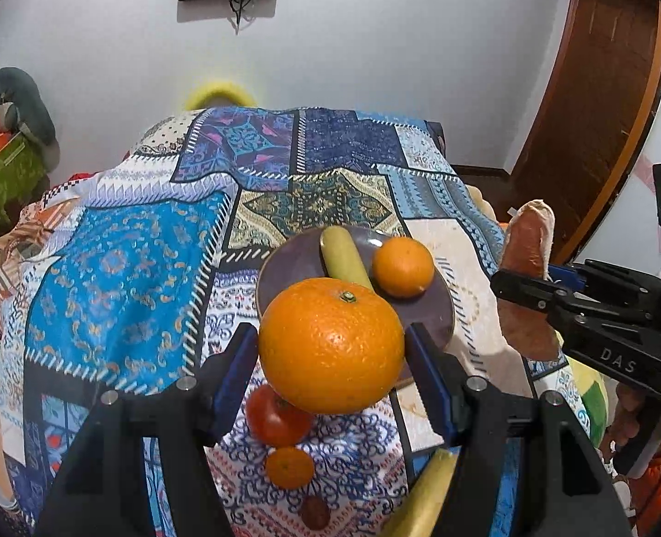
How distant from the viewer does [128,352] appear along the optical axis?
0.639ft

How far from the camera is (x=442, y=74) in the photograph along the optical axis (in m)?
1.19

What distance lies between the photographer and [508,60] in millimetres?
1153

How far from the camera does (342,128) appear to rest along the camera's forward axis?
52.4 centimetres

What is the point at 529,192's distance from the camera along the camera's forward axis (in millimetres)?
1704

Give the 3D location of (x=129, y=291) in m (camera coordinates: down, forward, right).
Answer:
(0.025, 0.221, -0.191)

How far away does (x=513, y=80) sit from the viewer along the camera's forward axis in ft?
4.18

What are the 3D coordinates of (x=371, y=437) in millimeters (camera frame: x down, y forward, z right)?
(135, 194, 32)

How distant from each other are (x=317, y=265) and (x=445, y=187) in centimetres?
32.8

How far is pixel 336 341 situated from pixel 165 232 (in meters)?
0.28

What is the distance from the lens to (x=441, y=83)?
4.067 ft

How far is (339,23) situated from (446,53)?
0.63 metres

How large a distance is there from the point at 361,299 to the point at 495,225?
400 millimetres

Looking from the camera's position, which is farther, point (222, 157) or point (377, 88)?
point (377, 88)

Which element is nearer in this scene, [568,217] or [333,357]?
[333,357]

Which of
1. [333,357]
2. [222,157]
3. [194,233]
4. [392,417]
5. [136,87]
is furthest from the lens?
[136,87]

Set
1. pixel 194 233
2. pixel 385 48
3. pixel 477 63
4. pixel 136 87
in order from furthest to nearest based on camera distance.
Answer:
1. pixel 477 63
2. pixel 385 48
3. pixel 136 87
4. pixel 194 233

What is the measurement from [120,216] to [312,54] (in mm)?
1138

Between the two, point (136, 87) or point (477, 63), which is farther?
point (477, 63)

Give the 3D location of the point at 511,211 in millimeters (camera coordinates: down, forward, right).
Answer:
(-383, 1645, 1259)

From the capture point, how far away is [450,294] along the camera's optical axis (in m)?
0.28

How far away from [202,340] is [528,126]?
235.2 cm

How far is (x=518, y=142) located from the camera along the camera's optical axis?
5.522 ft
